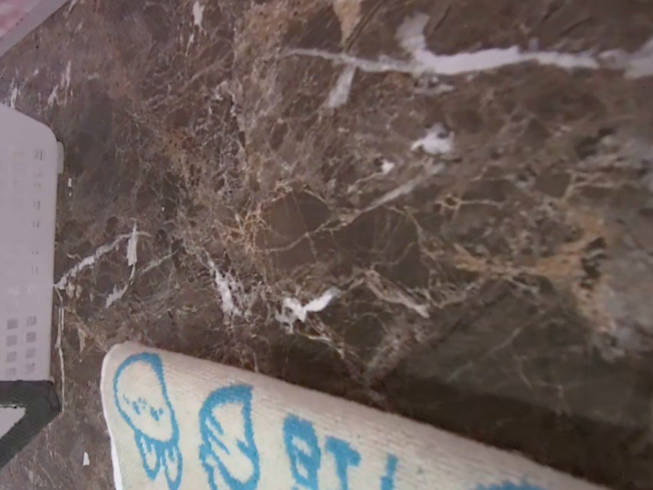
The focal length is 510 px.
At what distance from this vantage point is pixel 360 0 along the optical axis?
0.580 feet

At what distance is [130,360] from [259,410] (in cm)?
9.1

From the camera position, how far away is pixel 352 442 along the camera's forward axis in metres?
0.155

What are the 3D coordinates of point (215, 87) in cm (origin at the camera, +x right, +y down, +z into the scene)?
(-5.1, -6.5, 22.7)

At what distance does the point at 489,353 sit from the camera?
145 millimetres

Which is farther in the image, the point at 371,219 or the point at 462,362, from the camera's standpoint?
the point at 371,219

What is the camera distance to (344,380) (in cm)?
17.7

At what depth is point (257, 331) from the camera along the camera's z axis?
206 millimetres

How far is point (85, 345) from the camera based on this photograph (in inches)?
12.21

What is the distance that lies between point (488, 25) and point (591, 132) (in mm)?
40

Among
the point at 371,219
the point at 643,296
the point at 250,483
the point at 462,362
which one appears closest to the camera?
the point at 643,296

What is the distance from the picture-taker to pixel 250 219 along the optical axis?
20.9 centimetres

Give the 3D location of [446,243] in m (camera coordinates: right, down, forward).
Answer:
(0.034, 0.000, 0.154)

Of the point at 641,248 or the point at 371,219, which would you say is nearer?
the point at 641,248

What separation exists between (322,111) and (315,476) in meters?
0.119

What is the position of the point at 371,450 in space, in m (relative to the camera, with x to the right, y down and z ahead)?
(0.012, 0.058, 0.151)

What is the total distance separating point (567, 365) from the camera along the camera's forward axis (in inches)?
5.21

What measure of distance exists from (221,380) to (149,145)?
0.131m

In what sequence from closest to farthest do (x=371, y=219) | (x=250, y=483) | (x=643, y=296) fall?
1. (x=643, y=296)
2. (x=371, y=219)
3. (x=250, y=483)

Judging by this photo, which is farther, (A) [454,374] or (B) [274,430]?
(B) [274,430]

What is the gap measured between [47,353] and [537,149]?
0.337 meters

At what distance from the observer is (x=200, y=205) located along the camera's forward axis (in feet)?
0.761

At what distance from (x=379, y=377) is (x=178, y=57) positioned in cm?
17.4
